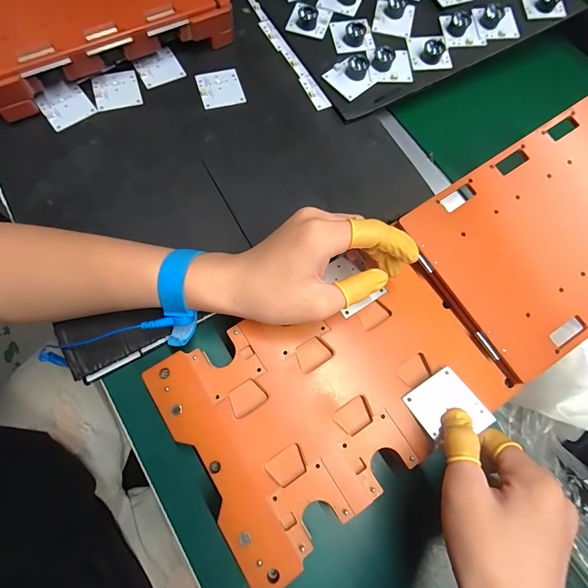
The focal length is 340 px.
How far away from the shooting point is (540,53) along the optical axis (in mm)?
427

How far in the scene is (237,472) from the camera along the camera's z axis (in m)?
0.235

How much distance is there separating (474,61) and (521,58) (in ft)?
0.392

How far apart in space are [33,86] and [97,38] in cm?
7.4

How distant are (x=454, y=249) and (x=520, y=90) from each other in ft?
1.150

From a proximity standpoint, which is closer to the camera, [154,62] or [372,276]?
[372,276]

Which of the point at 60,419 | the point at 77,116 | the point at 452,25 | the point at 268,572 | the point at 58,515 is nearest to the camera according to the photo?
the point at 268,572

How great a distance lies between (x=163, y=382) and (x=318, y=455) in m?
0.125

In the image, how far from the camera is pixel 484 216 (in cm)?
27.8

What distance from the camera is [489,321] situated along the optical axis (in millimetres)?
262

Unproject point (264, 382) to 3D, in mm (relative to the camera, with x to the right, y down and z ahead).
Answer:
(-22, 67, 255)

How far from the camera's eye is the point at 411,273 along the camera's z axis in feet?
0.940

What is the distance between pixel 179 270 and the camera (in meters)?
0.235

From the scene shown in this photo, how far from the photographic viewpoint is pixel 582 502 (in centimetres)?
22.5

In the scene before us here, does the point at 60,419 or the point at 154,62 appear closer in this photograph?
the point at 154,62

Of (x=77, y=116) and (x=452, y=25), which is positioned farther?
(x=452, y=25)

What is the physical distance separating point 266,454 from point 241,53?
0.416 m

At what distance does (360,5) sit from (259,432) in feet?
1.541

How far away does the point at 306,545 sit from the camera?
226 mm

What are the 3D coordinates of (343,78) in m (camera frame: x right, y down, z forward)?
(0.054, -0.233, 0.362)

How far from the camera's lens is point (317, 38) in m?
0.380

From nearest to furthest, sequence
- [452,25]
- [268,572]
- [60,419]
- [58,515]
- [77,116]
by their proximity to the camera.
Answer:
[268,572] < [58,515] < [77,116] < [452,25] < [60,419]

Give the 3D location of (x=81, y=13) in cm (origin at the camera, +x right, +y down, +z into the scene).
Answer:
(-24.4, -32.2, 38.6)
